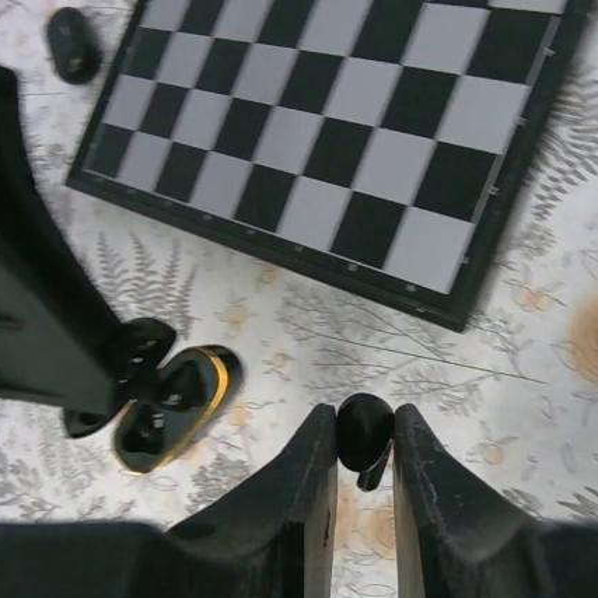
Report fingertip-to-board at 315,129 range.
Right now, the board at 315,129 is 23.4 cm from the gripper tips.
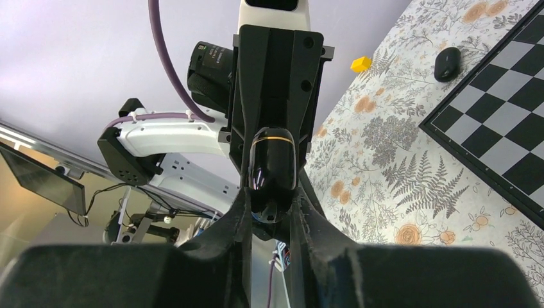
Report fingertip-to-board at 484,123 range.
Right now, the board at 484,123 is 33.8 cm from the gripper tips.
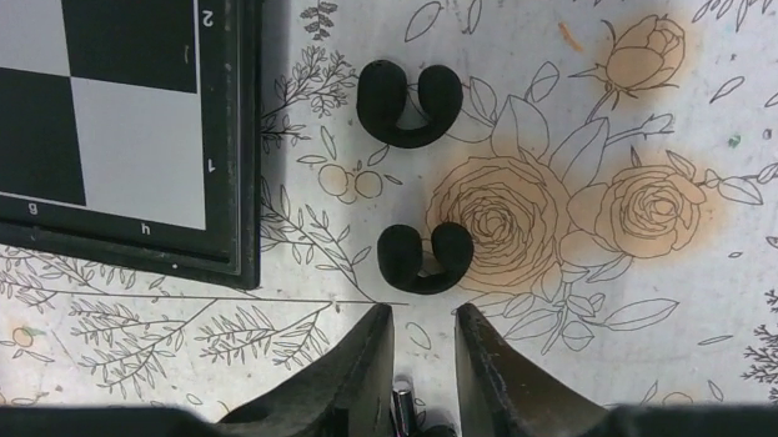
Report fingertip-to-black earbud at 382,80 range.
Right now, the black earbud at 382,80 is 6.3 cm from the gripper tips.
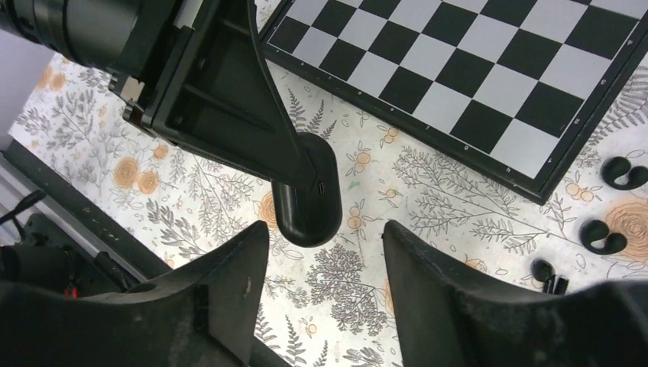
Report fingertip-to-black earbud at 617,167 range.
Right now, the black earbud at 617,167 is 23.4 cm from the gripper tips.
